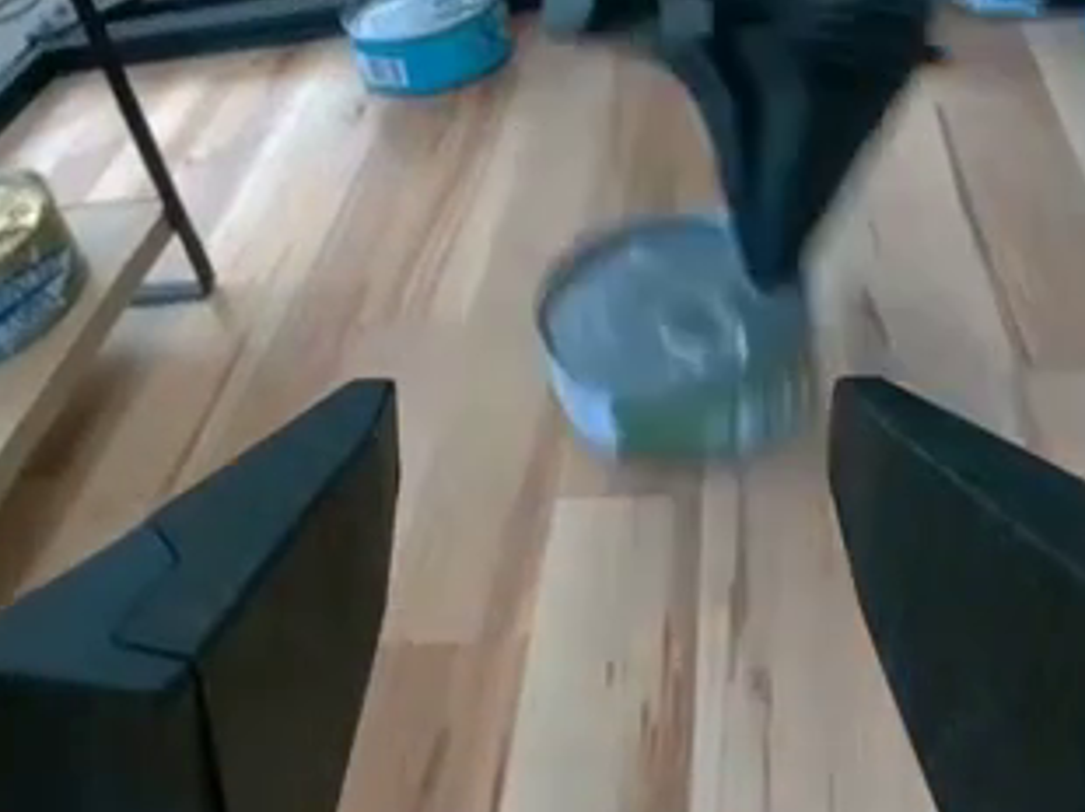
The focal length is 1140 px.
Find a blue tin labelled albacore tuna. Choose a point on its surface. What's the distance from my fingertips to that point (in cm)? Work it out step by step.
Where the fingertips would meet: pixel (630, 436), depth ≈ 11.0 cm
Blue tin labelled albacore tuna: pixel (428, 29), depth ≈ 55.8 cm
Forward = object depth - fingertip depth = 55.8 - 11.0 = 44.8 cm
Right of the fingertips ≈ -5.7 cm
Down from the fingertips ≈ -12.1 cm
Total distance = sqrt(forward^2 + right^2 + down^2) = sqrt(44.8^2 + (-5.7)^2 + (-12.1)^2) = 46.8 cm
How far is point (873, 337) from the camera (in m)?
0.362
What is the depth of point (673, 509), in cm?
32.3
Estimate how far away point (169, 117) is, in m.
0.616
